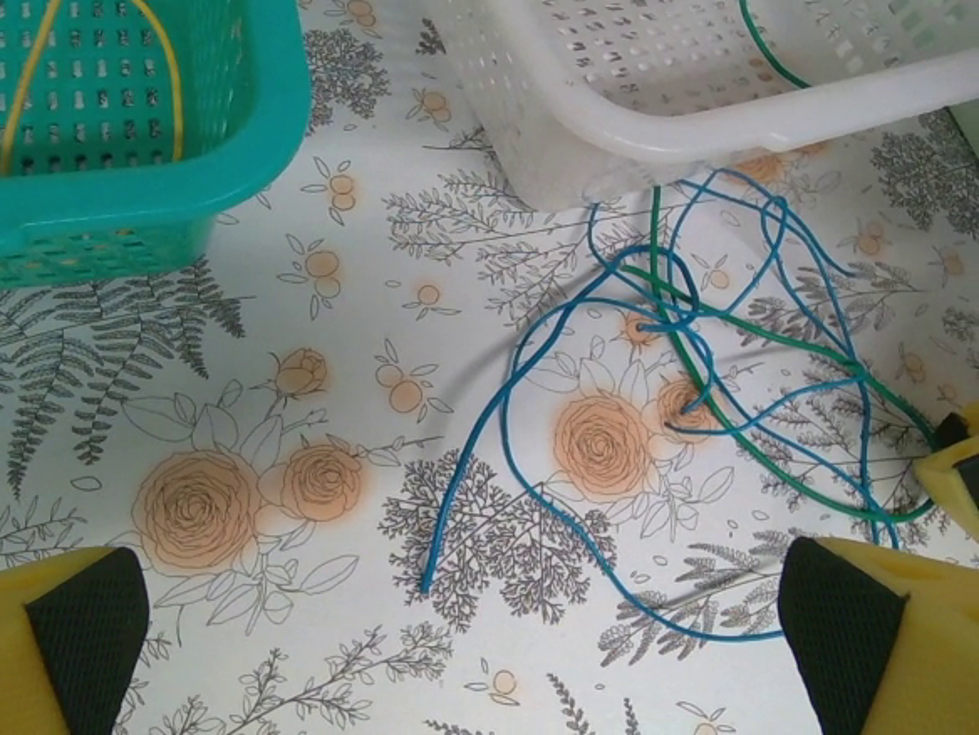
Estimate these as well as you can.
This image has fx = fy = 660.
If the end effector should aim straight at the white basket at (616, 76), what in-plane move is needed?
Answer: right 7.8 centimeters and up 4.6 centimeters
side-to-side offset of the flower-printed table cover at (250, 417) from fingertips
Answer: left 7.1 centimeters
How big a vertical shift, in the tool frame, aims the gripper at the teal basket at (98, 205)?
Answer: up 3.7 centimeters
What's the sideways correction so the jaws line up with the teal basket at (98, 205)?
Answer: left 7.4 centimeters
Could you estimate how far the flower-printed table cover at (250, 417) is from the camera?
Answer: 22.8 centimeters
